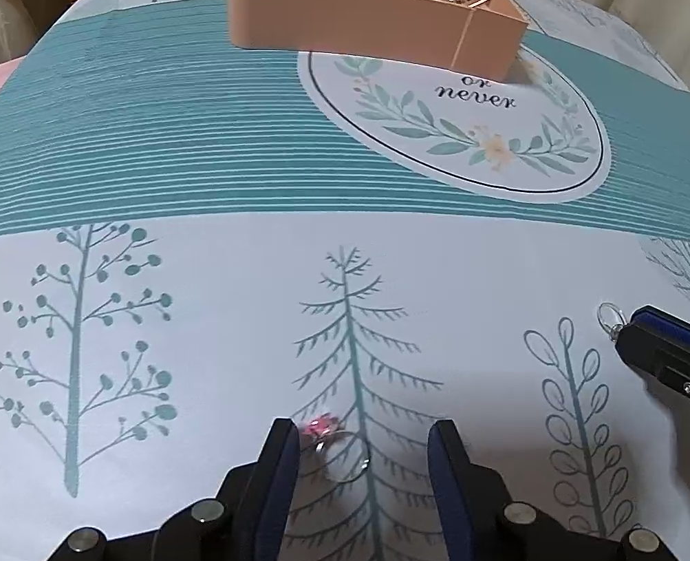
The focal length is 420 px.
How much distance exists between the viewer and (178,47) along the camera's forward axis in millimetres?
225

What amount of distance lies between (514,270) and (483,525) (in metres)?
0.118

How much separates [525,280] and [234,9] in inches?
8.45

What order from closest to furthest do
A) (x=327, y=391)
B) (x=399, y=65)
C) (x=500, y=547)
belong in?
(x=500, y=547) → (x=327, y=391) → (x=399, y=65)

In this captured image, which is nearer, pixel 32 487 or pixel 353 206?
pixel 32 487

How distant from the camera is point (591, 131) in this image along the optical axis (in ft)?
0.769

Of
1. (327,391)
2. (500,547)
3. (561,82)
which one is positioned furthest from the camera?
(561,82)

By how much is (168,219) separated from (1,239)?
0.088 metres

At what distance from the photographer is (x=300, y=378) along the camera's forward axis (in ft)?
0.441

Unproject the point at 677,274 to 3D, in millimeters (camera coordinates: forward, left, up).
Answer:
(184, -186, 9)

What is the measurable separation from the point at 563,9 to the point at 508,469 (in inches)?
19.61

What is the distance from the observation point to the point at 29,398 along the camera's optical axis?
0.117 m

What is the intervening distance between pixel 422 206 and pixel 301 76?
0.352ft

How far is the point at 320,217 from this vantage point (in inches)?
6.56

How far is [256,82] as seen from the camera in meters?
0.209

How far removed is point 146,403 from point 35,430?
0.152ft

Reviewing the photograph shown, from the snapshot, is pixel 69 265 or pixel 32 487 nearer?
pixel 32 487

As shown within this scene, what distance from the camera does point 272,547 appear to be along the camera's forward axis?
0.238 feet

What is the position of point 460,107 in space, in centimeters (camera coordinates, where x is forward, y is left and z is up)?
(21.8, -6.4, 9.9)

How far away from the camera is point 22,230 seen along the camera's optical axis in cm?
15.0

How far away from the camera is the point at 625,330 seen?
5.72 inches

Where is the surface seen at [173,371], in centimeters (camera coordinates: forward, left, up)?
(13.0, 5.7, -2.9)

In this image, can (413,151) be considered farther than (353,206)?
Yes
